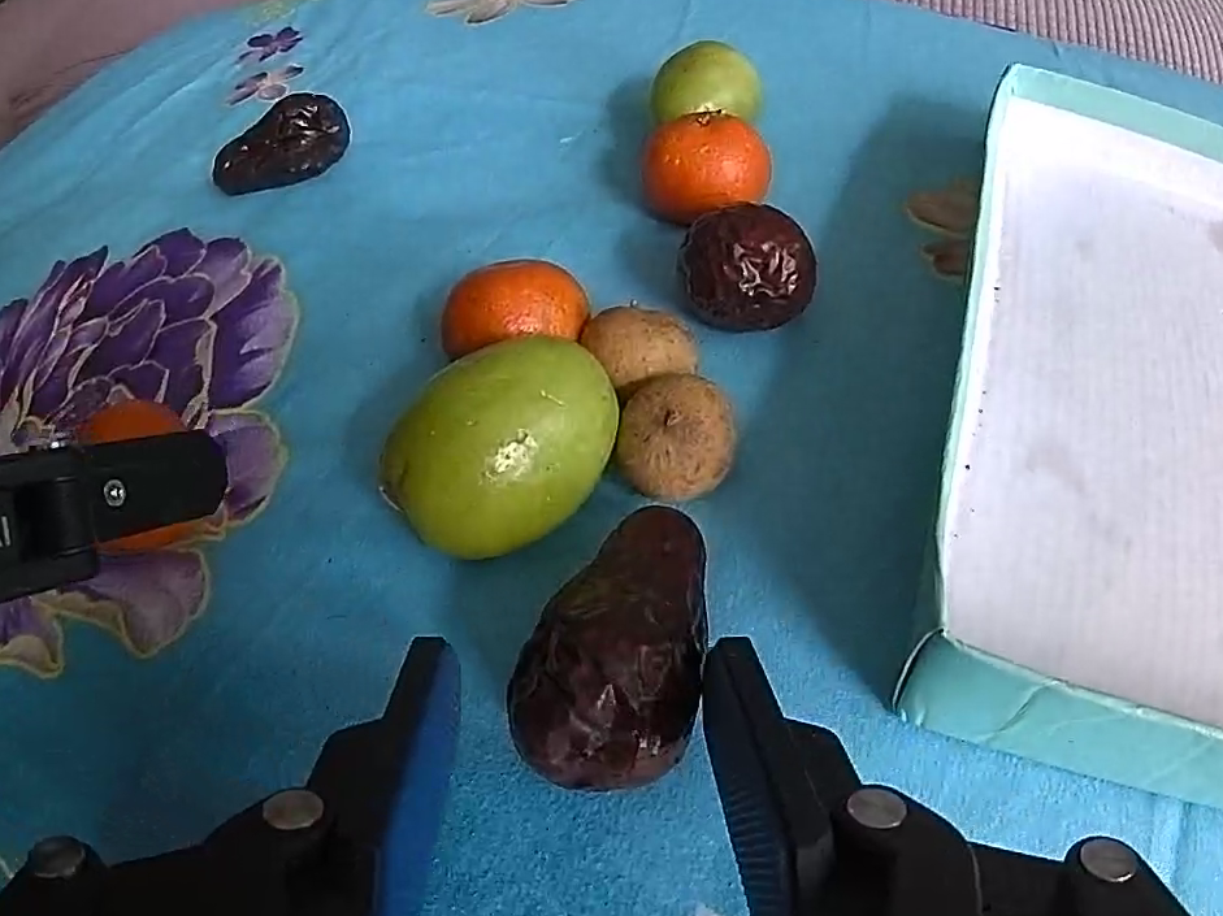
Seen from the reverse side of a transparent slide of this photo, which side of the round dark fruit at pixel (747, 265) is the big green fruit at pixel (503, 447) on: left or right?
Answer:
right
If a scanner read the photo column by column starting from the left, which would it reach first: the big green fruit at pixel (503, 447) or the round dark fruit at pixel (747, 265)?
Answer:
the big green fruit
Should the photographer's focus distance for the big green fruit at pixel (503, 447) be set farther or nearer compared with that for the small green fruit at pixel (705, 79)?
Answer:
nearer
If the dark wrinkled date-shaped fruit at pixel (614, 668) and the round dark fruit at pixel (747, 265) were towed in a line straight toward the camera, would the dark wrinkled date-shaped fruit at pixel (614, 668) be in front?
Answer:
yes
